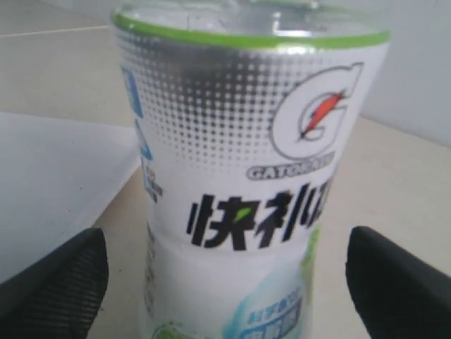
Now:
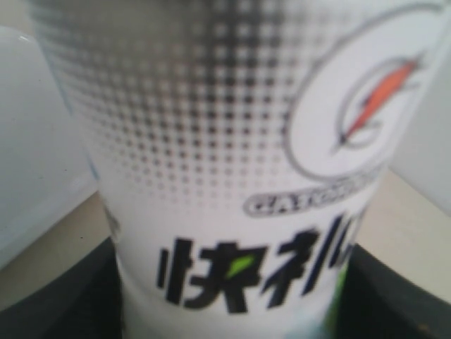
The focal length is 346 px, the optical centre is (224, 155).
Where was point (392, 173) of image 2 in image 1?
[369, 120]
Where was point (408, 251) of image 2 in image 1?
[392, 183]
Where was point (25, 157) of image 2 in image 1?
[32, 213]
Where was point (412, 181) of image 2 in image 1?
[389, 122]
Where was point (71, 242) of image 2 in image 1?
hidden
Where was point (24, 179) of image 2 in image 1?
[35, 229]
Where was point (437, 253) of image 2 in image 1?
[422, 175]
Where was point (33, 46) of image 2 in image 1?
[15, 122]
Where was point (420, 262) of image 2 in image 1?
[405, 188]
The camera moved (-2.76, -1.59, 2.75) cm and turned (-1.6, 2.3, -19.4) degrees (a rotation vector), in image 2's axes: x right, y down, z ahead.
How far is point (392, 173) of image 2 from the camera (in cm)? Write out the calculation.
Match in image 1: (369, 120)
Lens distortion: small
Without the rotation = (369, 120) rotated by (1.6, -2.3, 19.4) degrees = (358, 158)
Disparity in x = 358 - 392 = -34 px
Pixels from centre = 358 - 224 = 134 px
Depth = (focal length * move right - pixels from centre * move ahead) / disparity = (346 * (-2.76) - 134 * 2.75) / (-34) = (-954.96 - 368.5) / (-34) = -1323.46 / (-34) = 38.9 cm
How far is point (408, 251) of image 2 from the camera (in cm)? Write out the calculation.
Match in image 1: (392, 183)
Lens distortion: small
Without the rotation = (392, 183) rotated by (1.6, -2.3, 19.4) degrees = (358, 224)
Disparity in x = 358 - 408 = -50 px
Pixels from centre = 358 - 224 = 134 px
Depth = (focal length * move right - pixels from centre * move ahead) / disparity = (346 * (-2.76) - 134 * 2.75) / (-50) = (-954.96 - 368.5) / (-50) = -1323.46 / (-50) = 26.5 cm
